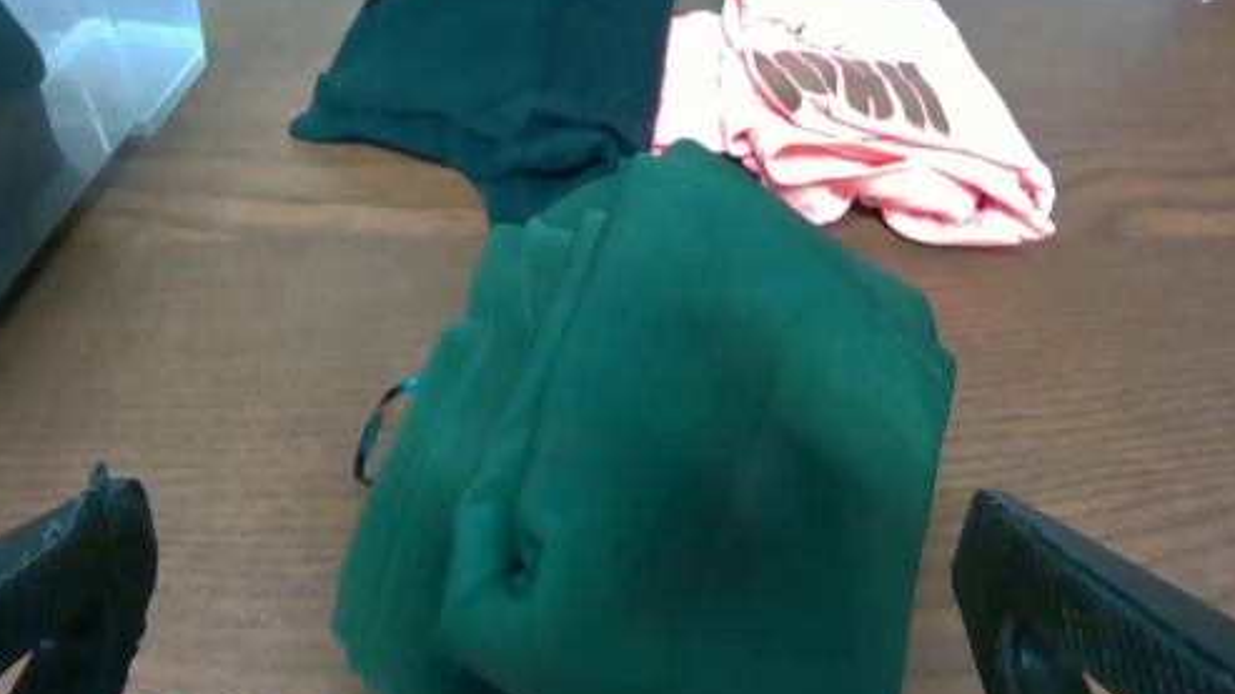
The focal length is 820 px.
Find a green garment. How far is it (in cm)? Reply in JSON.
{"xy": [637, 544], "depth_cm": 17.0}
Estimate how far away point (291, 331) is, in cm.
28.4
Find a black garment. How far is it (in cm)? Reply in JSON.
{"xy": [492, 78], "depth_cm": 36.3}
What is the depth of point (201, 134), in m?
0.359
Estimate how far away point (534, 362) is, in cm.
18.4
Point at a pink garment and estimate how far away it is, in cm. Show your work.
Position in the image: (825, 83)
Opposite edges: (666, 64), (1022, 139)
Span in the image = sqrt((1022 - 666)**2 + (139 - 64)**2) = 364 px
Actual span ~ 15.6 cm
Depth = focal length * actual span / span in the image = 820 * 15.6 / 364 = 35.1 cm
